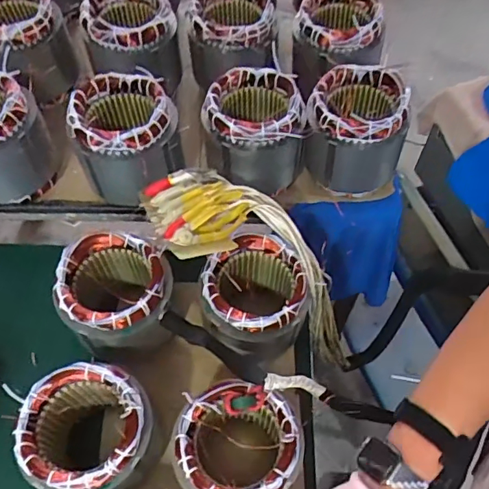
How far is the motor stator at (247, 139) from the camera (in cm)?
76.4
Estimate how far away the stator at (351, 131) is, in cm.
77.2
